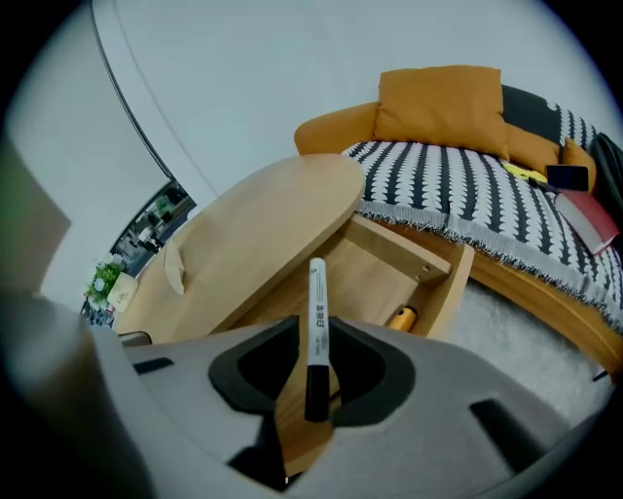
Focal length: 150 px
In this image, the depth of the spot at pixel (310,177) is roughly 29 centimetres.
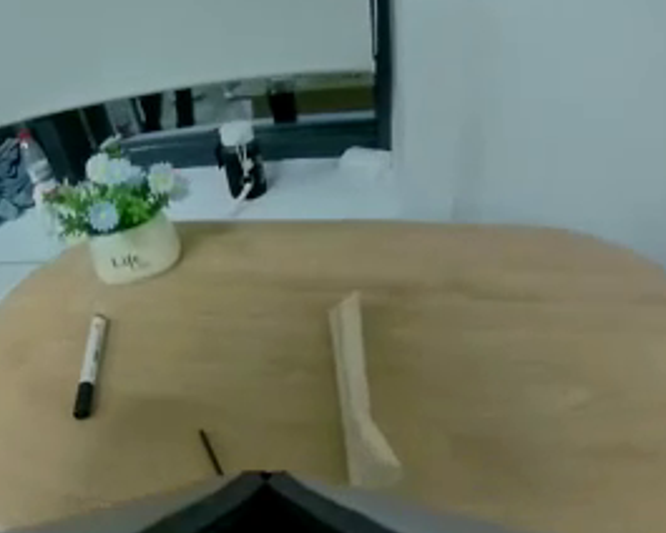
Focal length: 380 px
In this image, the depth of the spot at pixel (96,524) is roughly 6 centimetres.
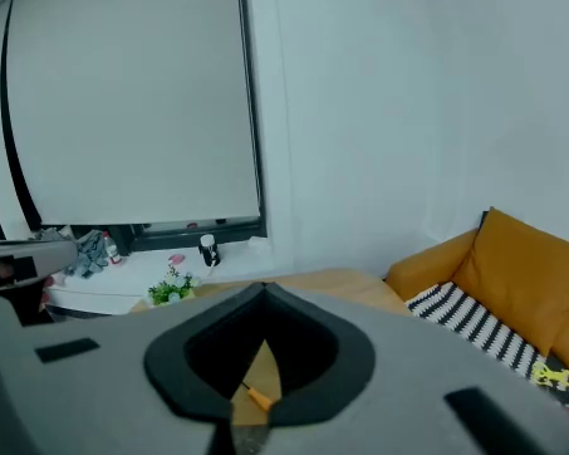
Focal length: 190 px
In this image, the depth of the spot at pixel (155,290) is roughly 52 centimetres.
